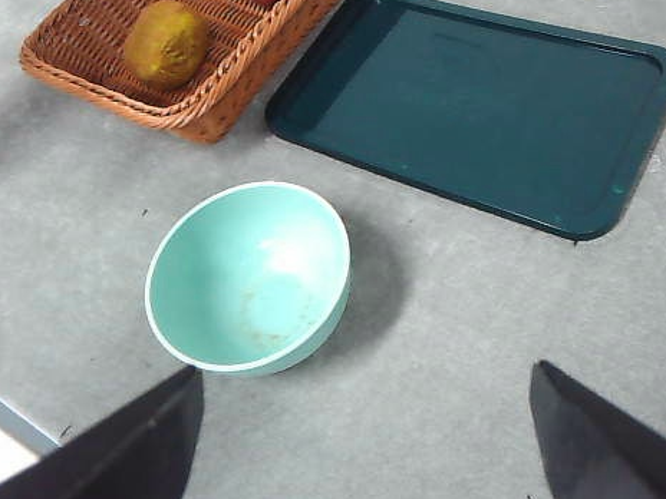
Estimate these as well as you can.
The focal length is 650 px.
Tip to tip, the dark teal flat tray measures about 26.9 cm.
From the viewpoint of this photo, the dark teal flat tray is 45.7 cm away.
